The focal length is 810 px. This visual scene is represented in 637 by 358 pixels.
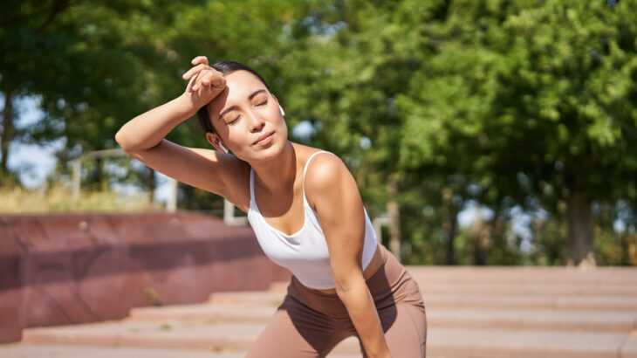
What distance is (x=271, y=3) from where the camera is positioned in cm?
2200

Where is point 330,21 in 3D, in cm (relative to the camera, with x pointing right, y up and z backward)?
(37, 495, -2536)

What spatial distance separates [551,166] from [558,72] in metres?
5.60

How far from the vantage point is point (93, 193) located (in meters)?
12.3

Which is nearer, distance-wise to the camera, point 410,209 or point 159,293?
point 159,293

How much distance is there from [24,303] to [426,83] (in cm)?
1278

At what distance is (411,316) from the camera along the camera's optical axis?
2.96 meters

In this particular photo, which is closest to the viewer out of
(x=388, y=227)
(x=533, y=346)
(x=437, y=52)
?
(x=533, y=346)

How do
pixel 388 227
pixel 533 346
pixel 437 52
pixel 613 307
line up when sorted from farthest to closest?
pixel 388 227 → pixel 437 52 → pixel 613 307 → pixel 533 346

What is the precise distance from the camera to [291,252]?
9.00ft

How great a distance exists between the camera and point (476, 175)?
20938mm

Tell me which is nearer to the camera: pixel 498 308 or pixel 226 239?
pixel 498 308

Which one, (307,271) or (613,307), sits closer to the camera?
(307,271)

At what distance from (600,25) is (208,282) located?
9121mm

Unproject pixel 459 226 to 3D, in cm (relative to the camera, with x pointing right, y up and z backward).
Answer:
(693, -234, -3969)

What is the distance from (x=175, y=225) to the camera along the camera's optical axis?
10.7 meters

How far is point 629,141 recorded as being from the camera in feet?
56.6

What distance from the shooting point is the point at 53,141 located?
18.4m

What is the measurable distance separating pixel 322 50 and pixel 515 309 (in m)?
14.2

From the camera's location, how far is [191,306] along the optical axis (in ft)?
34.1

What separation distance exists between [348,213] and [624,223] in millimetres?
28910

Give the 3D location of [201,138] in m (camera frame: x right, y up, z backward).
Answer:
(-3.18, 1.10, -21.86)

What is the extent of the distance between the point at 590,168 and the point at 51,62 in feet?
41.6
